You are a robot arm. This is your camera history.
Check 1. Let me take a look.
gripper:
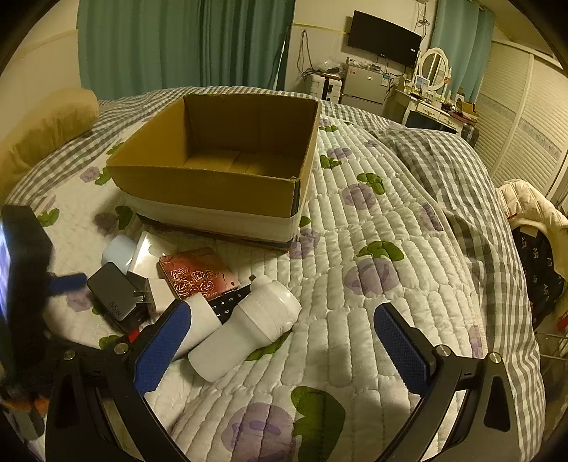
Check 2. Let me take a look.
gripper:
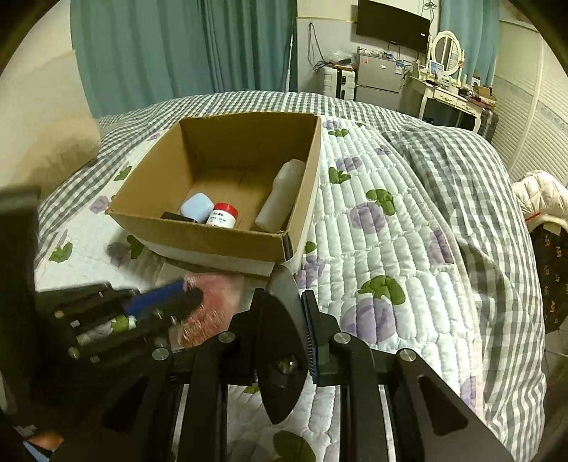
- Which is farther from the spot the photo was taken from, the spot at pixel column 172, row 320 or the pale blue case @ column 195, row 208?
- It's the pale blue case @ column 195, row 208.
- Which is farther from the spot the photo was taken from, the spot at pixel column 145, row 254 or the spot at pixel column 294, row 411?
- My answer is the spot at pixel column 145, row 254.
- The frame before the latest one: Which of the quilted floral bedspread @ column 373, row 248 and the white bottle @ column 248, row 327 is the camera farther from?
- The quilted floral bedspread is deeper.
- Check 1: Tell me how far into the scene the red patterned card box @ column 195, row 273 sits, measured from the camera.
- Depth: 8.4 inches.
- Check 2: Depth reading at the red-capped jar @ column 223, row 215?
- Roughly 10.9 inches from the viewpoint.
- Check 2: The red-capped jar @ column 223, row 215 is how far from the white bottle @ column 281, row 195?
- It comes to 3.1 inches.
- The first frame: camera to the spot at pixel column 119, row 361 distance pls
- The camera is 2.1 inches from the spot at pixel column 119, row 361.
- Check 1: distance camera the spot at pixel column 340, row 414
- Depth: 3.3 inches.
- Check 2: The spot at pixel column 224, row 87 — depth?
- Somewhere near 75.6 inches.
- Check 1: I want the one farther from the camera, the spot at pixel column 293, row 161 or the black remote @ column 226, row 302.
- The spot at pixel column 293, row 161 sits farther back.
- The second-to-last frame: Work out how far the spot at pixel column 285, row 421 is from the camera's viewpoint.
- It's roughly 3.4 inches from the lens.
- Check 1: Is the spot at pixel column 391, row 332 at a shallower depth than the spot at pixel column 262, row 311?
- Yep.
